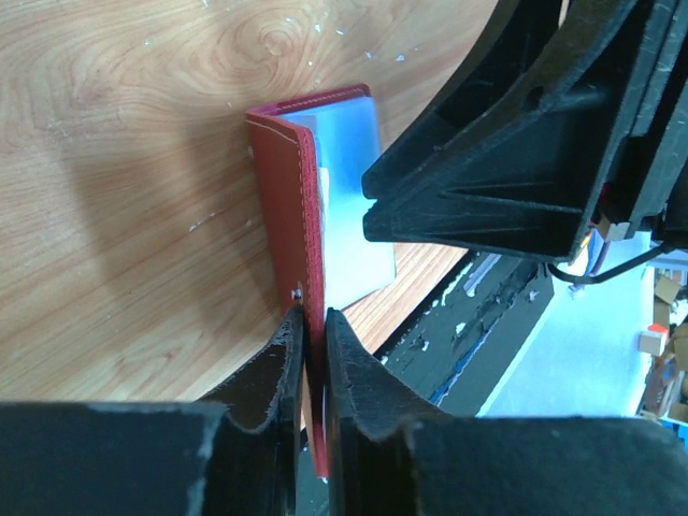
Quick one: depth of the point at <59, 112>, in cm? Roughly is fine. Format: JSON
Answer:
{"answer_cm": 13}
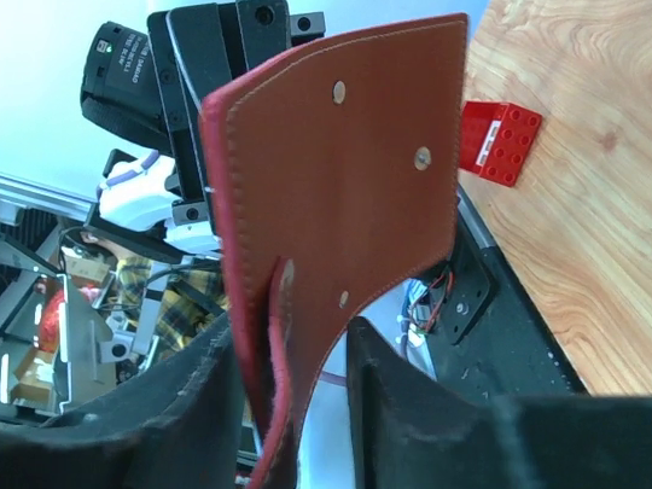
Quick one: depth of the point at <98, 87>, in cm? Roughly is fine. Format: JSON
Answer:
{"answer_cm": 29}
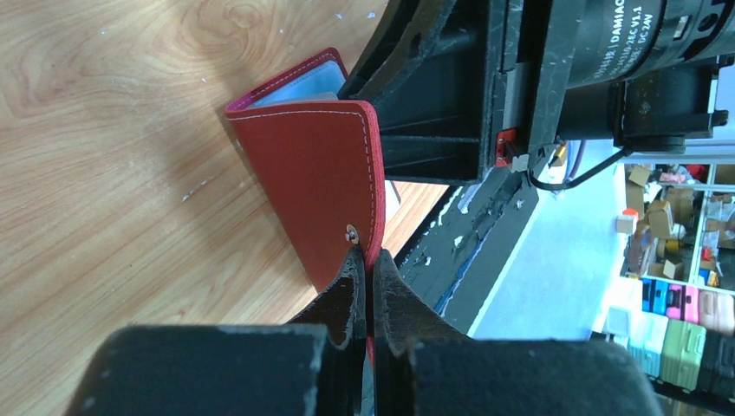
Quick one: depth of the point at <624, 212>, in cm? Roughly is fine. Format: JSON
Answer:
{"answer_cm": 78}
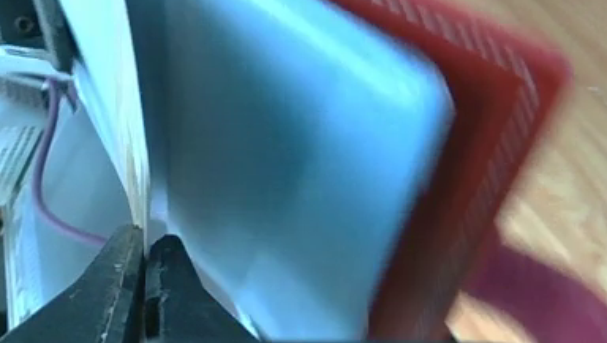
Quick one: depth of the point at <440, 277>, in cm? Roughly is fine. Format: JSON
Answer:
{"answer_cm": 11}
